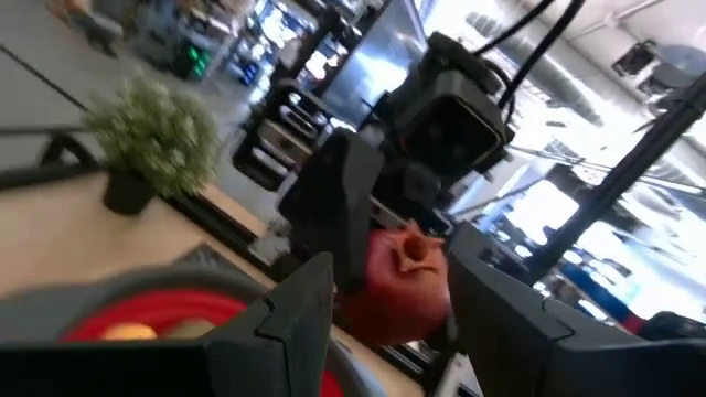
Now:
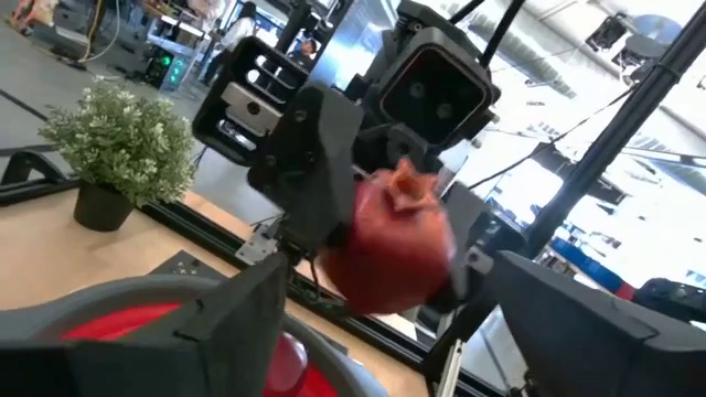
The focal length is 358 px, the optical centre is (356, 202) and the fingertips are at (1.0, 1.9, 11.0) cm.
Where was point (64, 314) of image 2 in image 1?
[110, 292]
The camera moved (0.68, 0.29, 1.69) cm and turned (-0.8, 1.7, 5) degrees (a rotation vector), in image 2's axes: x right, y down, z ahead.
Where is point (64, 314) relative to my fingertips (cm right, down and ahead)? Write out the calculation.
Same point in image 1: (110, 292)
Lens distortion: small
Without the rotation = (110, 292) rotated by (0.8, -1.7, -5) degrees = (104, 310)
Shift in x = 104 - 64 = 40 px
Pixels from centre = 104 - 356 = -252 px
Depth = (focal length · move right - pixels from centre · move ahead) / shift = (358 · 0.68 - (-252) · 1.69) / 40 = (243.44 - (-425.88)) / 40 = 669.32 / 40 = 16.7 cm
Right of the camera ≈ -13.8 cm
Down from the camera ≈ 5.3 cm
Offset = (right, down, depth) - fingertips = (-13.8, 5.3, 16.7) - (1.0, 1.9, 11.0) = (-14.8, 3.4, 5.7) cm
Between the fingers? no
